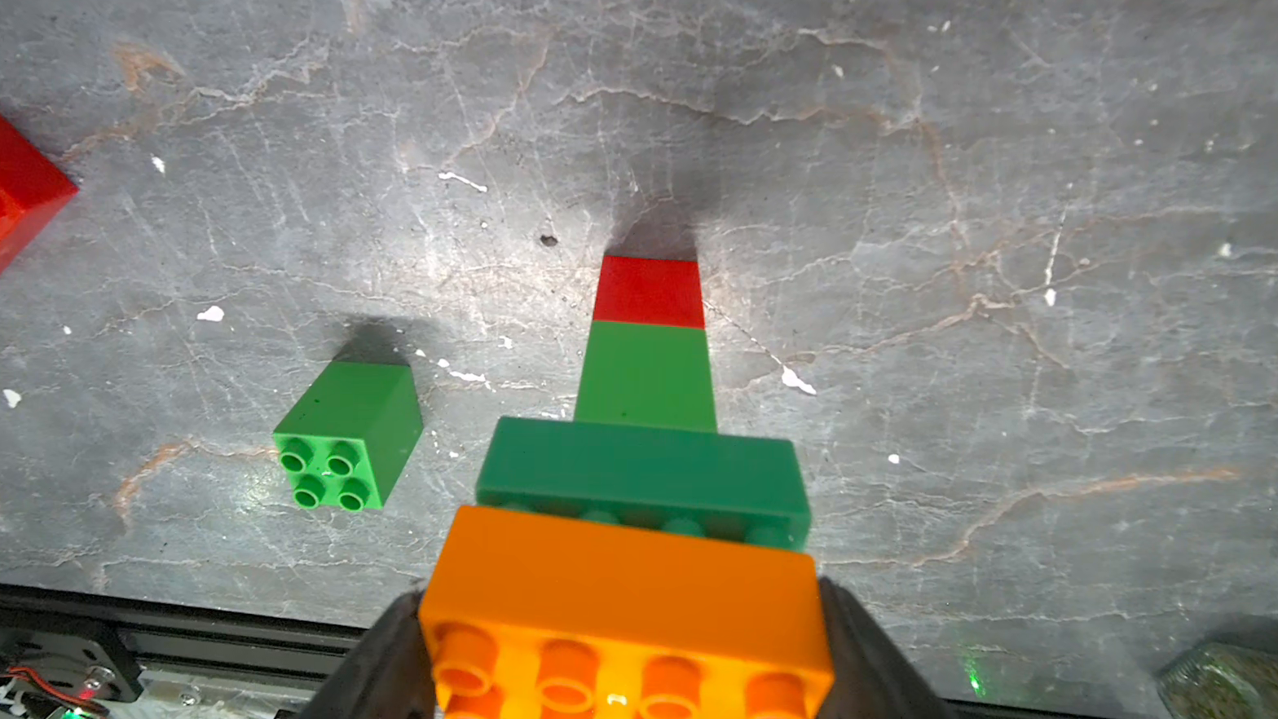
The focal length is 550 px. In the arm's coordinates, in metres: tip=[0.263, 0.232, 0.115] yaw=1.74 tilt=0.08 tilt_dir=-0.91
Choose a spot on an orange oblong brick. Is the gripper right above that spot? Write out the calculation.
Orange oblong brick: pixel (664, 602)
Going straight down, the gripper lands at: (627, 620)
Offset right in the image: about 0.006 m
Offset up in the image: about 0.011 m
Image right, in the arm's axes = (cos(yaw), sin(yaw)) = (cos(1.74), sin(1.74)) = (-0.168, 0.986)
Image up, in the arm's axes = (-sin(yaw), cos(yaw)) = (-0.986, -0.168)
Move = offset right * image right + offset up * image up = 0.006 * (-0.168, 0.986) + 0.011 * (-0.986, -0.168) = (-0.012, 0.004) m
Goal = tip + move = (0.263, 0.232) + (-0.012, 0.004) = (0.251, 0.236) m
Distance to move = sqrt((-0.012)^2 + 0.004^2) = 0.013 m
Lined up (within 0.02 m)? 0.013 < 0.02, so yes
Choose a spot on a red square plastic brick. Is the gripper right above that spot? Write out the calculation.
Red square plastic brick: pixel (648, 290)
Going straight down, the gripper lands at: (627, 620)
Offset right in the image: about 0.000 m
Offset up in the image: about 0.015 m
Image right, in the arm's axes = (cos(yaw), sin(yaw)) = (cos(1.74), sin(1.74)) = (-0.168, 0.986)
Image up, in the arm's axes = (-sin(yaw), cos(yaw)) = (-0.986, -0.168)
Move = offset right * image right + offset up * image up = 0.000 * (-0.168, 0.986) + 0.015 * (-0.986, -0.168) = (-0.015, -0.003) m
Goal = tip + move = (0.263, 0.232) + (-0.015, -0.003) = (0.248, 0.229) m
Distance to move = sqrt((-0.015)^2 + (-0.003)^2) = 0.015 m
Lined up (within 0.02 m)? 0.015 < 0.02, so yes
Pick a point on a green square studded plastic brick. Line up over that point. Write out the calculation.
Green square studded plastic brick: pixel (349, 433)
Going straight down, the gripper lands at: (627, 620)
Offset right in the image: about -0.098 m
Offset up in the image: about -0.031 m (measured in the arm's xy plane; from this camera angle, the point appears above the landing spot)
Image right, in the arm's axes = (cos(yaw), sin(yaw)) = (cos(1.74), sin(1.74)) = (-0.168, 0.986)
Image up, in the arm's axes = (-sin(yaw), cos(yaw)) = (-0.986, -0.168)
Move = offset right * image right + offset up * image up = -0.098 * (-0.168, 0.986) + (-0.031) * (-0.986, -0.168) = (0.047, -0.091) m
Goal = tip + move = (0.263, 0.232) + (0.047, -0.091) = (0.310, 0.141) m
Distance to move = sqrt(0.047^2 + (-0.091)^2) = 0.102 m
Lined up before the move (within 0.02 m)? 0.102 >= 0.02, so no
